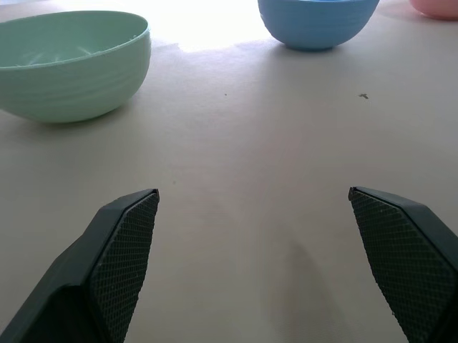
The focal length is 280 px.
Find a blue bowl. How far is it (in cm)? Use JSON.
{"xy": [303, 24], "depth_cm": 27.3}
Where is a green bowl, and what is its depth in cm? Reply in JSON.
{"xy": [72, 66], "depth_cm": 16.9}
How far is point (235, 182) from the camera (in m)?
0.164
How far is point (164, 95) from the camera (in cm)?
25.0
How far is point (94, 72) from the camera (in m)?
0.180
